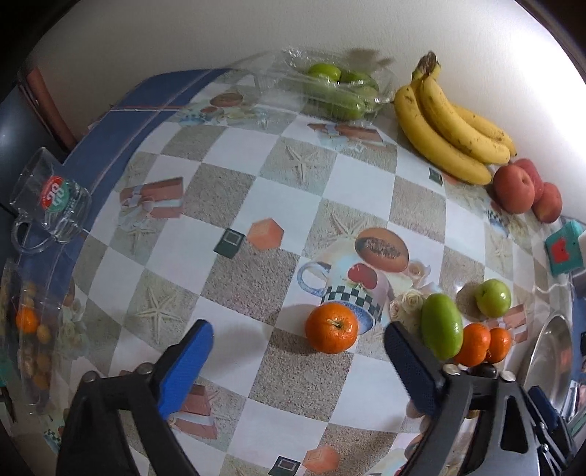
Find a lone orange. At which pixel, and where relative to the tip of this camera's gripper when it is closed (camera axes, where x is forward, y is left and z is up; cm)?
(332, 327), offset (1.0, -2.3, -1.0)

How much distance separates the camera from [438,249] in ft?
0.631

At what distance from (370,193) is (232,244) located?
13.9 cm

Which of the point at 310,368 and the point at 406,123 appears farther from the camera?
the point at 406,123

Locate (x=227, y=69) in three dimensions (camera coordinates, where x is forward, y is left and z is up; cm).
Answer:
(30.1, 13.1, 35.7)

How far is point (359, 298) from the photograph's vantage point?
0.579 ft

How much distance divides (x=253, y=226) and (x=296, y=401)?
15.0 centimetres

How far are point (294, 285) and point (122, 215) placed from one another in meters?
0.206

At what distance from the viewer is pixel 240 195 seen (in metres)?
0.202

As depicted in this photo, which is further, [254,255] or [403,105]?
[403,105]

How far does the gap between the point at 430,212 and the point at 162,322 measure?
0.912 feet

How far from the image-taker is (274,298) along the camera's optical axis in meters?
0.174

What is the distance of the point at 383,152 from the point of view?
23.0cm

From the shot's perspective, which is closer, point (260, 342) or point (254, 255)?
point (260, 342)

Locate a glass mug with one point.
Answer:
[51,198]

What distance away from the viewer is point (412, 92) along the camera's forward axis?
7.70 inches

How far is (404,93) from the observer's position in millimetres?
200

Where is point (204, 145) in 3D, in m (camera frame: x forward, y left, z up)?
(0.219, 0.106, 0.129)

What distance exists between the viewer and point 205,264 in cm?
18.1
